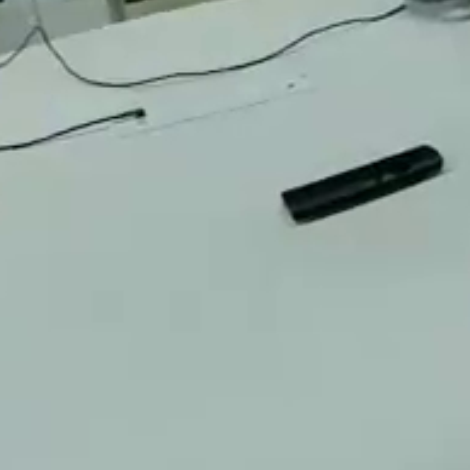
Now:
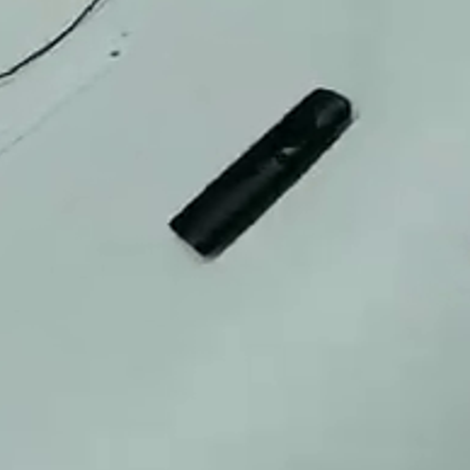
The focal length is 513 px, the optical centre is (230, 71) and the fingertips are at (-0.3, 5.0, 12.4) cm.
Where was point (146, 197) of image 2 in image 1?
[272, 177]
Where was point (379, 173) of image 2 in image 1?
[451, 208]
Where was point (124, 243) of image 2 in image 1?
[244, 200]
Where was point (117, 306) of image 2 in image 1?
[219, 234]
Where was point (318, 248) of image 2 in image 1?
[380, 240]
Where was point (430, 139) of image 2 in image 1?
out of view
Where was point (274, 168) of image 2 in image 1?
[372, 183]
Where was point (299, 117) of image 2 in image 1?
[403, 159]
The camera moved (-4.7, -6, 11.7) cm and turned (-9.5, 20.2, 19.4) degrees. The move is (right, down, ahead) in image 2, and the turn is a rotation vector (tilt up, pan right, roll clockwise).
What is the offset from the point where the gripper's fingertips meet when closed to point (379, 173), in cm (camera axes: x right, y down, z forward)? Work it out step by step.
Same point in image 1: (451, 208)
Lens distortion: too large to triangulate
Depth by eye ≈ 31.4 cm
Right of the camera ≈ 9.5 cm
Down from the camera ≈ 6.5 cm
Offset = (right, down, depth) - fingertips = (9.5, 6.5, 31.4) - (-0.3, 5.0, 12.4) = (9.8, 1.5, 19.0) cm
Between the fingers? no
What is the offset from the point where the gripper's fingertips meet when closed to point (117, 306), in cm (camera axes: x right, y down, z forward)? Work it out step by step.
Same point in image 1: (219, 234)
Lens distortion: too large to triangulate
Depth by eye ≈ 29.3 cm
Right of the camera ≈ -7.1 cm
Down from the camera ≈ 14.7 cm
Offset = (right, down, depth) - fingertips = (-7.1, 14.7, 29.3) - (-0.3, 5.0, 12.4) = (-6.8, 9.7, 16.9) cm
Between the fingers? no
